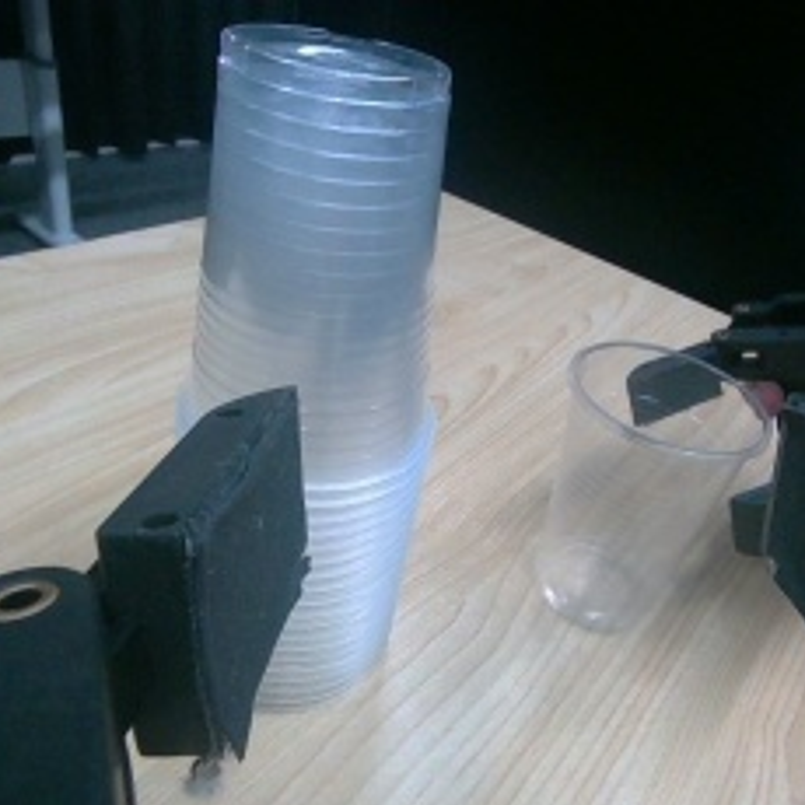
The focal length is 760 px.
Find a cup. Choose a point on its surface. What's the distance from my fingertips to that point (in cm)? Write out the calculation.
Where the fingertips would meet: pixel (533, 471), depth ~ 11.4 cm
Cup: pixel (666, 414), depth ~ 29.3 cm
Ahead = object depth - fingertip depth = 29.3 - 11.4 = 17.9 cm
Right of the fingertips ~ 6.6 cm
Down from the fingertips ~ -1.0 cm
Distance = sqrt(ahead**2 + right**2 + down**2) = sqrt(17.9**2 + 6.6**2 + (-1.0)**2) = 19.1 cm
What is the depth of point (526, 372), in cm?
44.6
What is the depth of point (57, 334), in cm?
38.2
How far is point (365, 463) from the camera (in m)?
0.193
